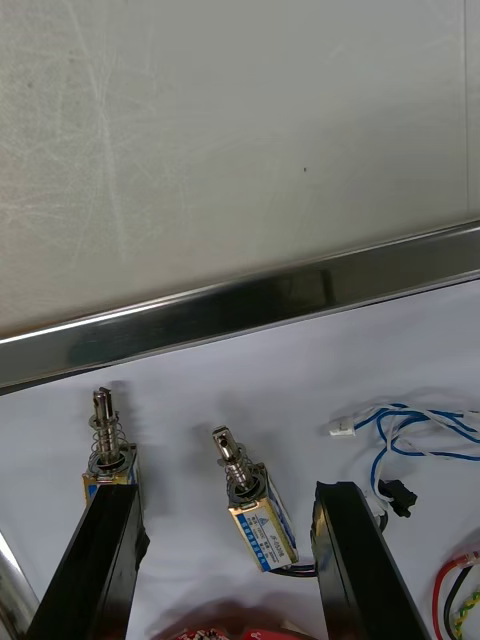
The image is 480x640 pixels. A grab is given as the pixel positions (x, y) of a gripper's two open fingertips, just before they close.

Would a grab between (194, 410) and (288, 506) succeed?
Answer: No

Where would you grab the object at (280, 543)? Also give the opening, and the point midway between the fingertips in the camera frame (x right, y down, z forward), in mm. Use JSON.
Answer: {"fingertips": [[199, 500], [303, 464]], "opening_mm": 37, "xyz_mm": [7, 57, 129]}

